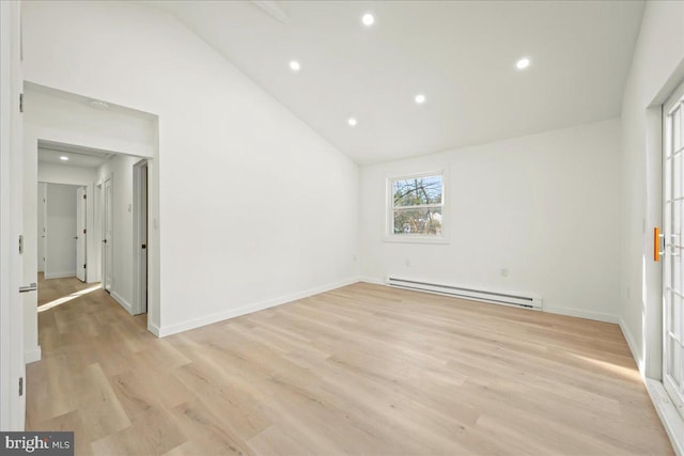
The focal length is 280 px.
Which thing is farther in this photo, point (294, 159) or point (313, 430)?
point (294, 159)

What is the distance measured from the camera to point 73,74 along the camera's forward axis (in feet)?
8.25

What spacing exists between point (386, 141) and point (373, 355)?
3.53m

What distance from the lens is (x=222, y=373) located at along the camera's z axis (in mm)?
2301

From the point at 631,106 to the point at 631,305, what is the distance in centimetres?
196

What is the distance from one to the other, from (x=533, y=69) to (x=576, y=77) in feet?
1.51

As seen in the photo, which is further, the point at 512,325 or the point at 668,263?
the point at 512,325

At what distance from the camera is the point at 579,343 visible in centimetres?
282

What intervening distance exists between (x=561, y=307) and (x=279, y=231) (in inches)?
160

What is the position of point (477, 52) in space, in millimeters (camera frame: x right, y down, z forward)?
(1404, -1820, 2916)

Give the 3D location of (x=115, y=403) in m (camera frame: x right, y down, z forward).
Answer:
(-1.53, 1.19, 1.91)

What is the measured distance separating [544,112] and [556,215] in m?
1.35

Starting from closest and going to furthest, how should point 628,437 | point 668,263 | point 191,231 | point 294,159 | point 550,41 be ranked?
1. point 628,437
2. point 668,263
3. point 550,41
4. point 191,231
5. point 294,159

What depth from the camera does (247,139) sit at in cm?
387

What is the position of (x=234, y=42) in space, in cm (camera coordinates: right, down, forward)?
(-130, -226, 341)

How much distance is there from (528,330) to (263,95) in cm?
457

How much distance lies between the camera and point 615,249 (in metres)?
3.43

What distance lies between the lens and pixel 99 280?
19.8 feet

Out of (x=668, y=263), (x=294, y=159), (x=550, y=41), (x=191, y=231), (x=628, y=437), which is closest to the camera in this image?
(x=628, y=437)

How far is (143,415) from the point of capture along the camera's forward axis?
5.84ft

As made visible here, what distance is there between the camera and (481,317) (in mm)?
3611

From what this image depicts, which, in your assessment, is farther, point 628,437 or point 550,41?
point 550,41

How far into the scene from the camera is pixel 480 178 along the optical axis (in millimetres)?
4441
